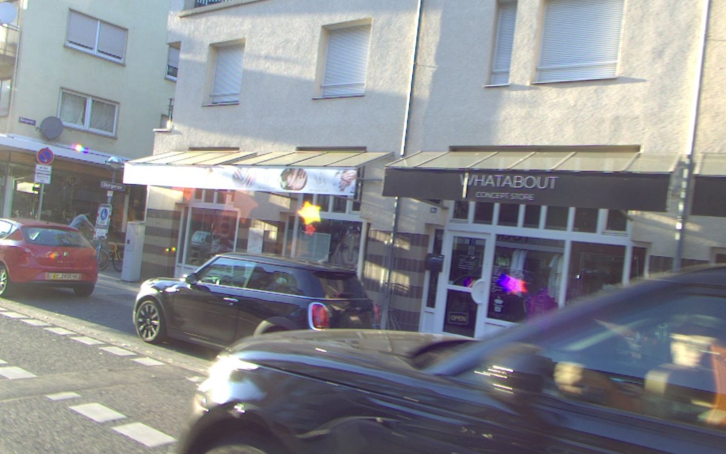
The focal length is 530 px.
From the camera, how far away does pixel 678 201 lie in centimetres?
808

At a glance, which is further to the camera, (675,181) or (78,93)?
(78,93)

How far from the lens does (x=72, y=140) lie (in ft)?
73.3

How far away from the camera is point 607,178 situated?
7.44 meters

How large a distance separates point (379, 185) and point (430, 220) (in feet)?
4.70

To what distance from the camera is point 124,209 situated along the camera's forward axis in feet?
77.8

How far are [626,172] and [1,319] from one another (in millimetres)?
10085

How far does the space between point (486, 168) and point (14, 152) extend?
19.2m

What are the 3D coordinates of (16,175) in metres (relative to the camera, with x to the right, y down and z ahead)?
(-13.25, -1.85, 21.05)

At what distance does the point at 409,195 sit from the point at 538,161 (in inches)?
93.1

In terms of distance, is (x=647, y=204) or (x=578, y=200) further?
(x=578, y=200)

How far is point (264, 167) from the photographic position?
1140 centimetres

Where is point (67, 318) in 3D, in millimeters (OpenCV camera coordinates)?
(-4806, 1444, 8766)

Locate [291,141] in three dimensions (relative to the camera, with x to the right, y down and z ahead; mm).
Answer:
(-1667, -1926, 12823)

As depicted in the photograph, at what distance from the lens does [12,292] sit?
32.8ft

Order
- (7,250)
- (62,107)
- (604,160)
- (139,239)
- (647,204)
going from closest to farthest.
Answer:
(647,204), (604,160), (7,250), (139,239), (62,107)

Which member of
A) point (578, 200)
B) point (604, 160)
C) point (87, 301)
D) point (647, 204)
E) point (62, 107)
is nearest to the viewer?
point (647, 204)

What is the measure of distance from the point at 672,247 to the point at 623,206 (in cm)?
152

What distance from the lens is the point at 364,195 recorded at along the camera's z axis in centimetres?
1144

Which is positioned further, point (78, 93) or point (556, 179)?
point (78, 93)

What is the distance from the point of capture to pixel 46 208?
2650 centimetres

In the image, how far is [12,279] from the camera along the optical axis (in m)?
9.93

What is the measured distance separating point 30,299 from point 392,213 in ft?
23.4
